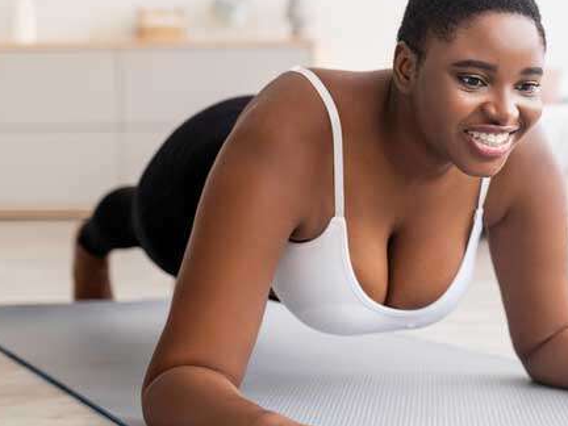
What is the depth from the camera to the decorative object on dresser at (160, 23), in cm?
643.0
